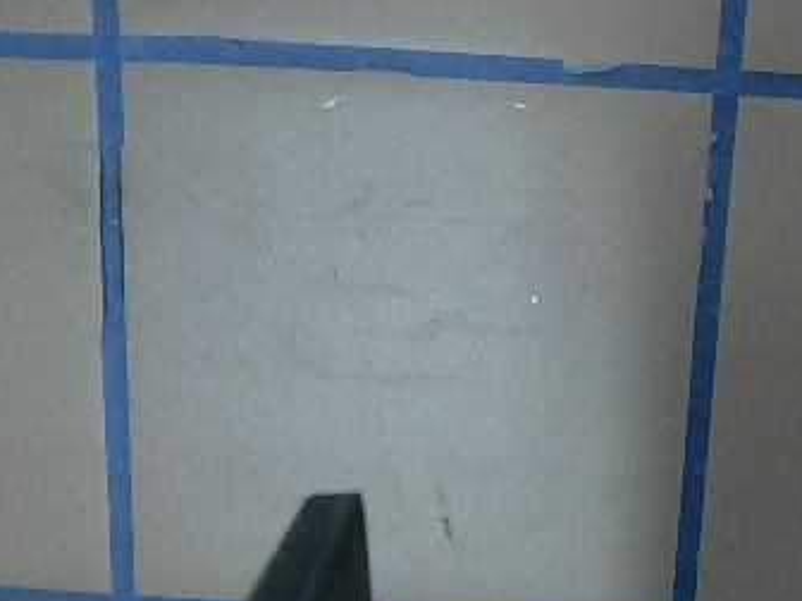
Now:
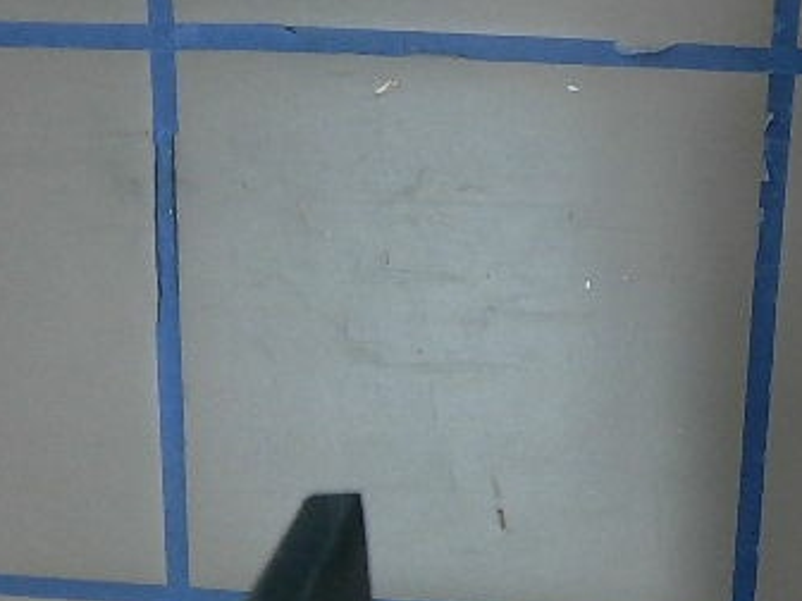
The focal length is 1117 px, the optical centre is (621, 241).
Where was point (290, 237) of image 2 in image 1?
[236, 249]
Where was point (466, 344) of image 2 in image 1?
[413, 356]
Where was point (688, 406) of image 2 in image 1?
[631, 418]
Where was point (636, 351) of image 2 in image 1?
[580, 364]
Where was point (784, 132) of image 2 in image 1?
[727, 152]
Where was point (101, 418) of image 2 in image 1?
[44, 428]
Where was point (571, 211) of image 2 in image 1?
[518, 226]
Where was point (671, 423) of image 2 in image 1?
[615, 434]
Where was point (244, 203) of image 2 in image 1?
[190, 216]
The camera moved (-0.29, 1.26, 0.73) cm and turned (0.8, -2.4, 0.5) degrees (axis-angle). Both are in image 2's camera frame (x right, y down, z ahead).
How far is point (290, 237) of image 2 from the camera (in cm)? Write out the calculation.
Match in image 1: (236, 249)
Lens distortion: small
With the camera's turn undone = (236, 249) rotated by (-0.8, 2.4, -0.5) degrees = (288, 268)
Parallax in y = 268 - 237 = 31 px
Pixels from centre = 268 - 241 = 27 px
Depth = (focal length × move down - pixels from centre × move ahead) / parallax = (1117 × 1.26 - 27 × 0.73) / 31 = (1407.42 - 19.71) / 31 = 1387.71 / 31 = 44.8 cm
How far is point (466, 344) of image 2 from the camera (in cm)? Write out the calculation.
Match in image 1: (413, 356)
Lens distortion: small
With the camera's turn undone = (413, 356) rotated by (-0.8, 2.4, -0.5) degrees = (462, 373)
Parallax in y = 373 - 344 = 29 px
Pixels from centre = 373 - 241 = 132 px
Depth = (focal length × move down - pixels from centre × move ahead) / parallax = (1117 × 1.26 - 132 × 0.73) / 29 = (1407.42 - 96.36) / 29 = 1311.06 / 29 = 45.2 cm
